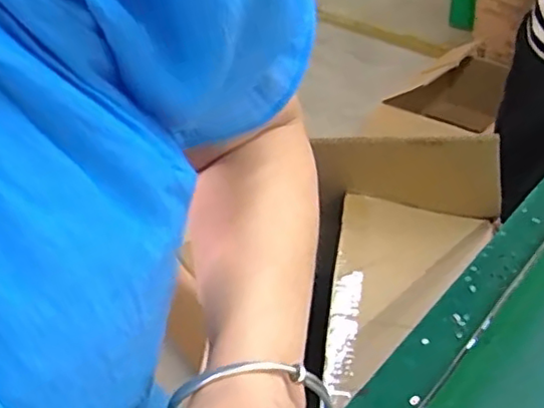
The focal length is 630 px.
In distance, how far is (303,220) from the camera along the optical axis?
31.9 cm

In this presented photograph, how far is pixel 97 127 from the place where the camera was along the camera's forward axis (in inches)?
7.26

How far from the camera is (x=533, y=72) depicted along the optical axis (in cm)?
102.4

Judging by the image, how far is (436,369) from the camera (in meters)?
0.530

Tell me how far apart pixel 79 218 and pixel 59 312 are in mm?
25

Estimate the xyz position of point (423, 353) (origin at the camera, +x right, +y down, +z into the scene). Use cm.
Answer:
(13.5, 13.4, 54.2)

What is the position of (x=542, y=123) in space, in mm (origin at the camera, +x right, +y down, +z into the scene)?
(457, -137, 1021)

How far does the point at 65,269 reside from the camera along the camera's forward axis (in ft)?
0.579

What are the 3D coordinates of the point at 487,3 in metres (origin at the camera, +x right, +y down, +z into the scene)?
(0.732, -0.677, 2.112)

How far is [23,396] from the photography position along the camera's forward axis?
175 millimetres

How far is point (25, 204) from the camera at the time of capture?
168 mm

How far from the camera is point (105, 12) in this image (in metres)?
0.174

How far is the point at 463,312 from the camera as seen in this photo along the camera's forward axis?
57.1 cm
